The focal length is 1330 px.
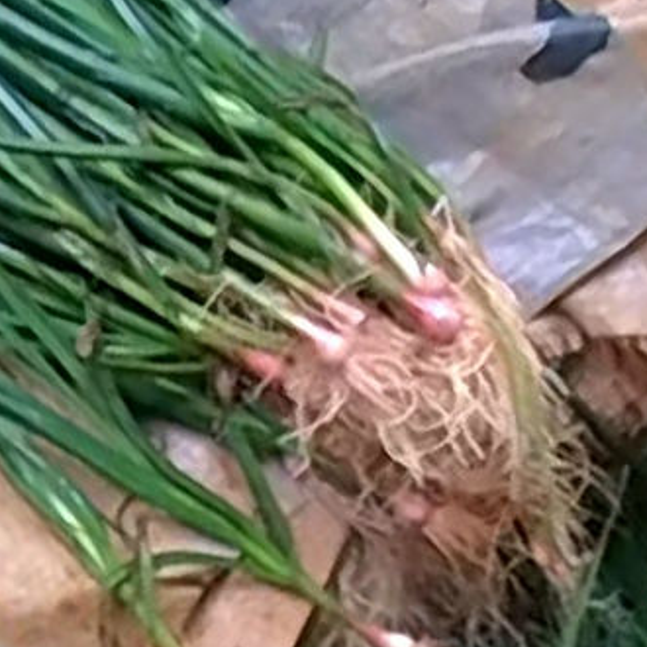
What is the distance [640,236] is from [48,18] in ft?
1.044

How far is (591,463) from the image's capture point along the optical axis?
2.460 ft

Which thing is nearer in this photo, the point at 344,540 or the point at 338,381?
the point at 338,381

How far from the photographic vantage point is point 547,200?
0.705 metres

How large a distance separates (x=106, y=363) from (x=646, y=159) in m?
0.285

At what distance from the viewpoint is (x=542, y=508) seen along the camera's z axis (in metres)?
0.719

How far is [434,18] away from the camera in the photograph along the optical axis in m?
0.700

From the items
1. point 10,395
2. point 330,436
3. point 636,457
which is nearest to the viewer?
point 10,395

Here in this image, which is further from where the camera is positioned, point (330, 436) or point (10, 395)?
point (330, 436)

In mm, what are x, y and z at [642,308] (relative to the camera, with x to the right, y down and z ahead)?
(157, -7, 695)

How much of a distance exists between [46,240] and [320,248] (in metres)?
0.131

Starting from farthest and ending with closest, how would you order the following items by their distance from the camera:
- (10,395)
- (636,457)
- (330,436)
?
(636,457) > (330,436) > (10,395)

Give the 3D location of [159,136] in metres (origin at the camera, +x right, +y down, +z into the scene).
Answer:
(-0.079, -0.090, 0.637)

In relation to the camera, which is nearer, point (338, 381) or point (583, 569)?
point (338, 381)

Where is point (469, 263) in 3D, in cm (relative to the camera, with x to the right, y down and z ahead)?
(7.1, -2.9, 67.2)

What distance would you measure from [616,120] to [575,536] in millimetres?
216

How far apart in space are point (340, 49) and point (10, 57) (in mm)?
181

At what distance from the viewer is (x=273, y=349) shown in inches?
25.26

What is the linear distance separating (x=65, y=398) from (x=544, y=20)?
0.306 m

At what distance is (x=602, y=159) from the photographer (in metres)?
0.694

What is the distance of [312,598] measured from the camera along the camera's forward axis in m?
0.649

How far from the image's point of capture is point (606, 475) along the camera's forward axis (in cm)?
75.7

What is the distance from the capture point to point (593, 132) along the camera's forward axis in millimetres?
693
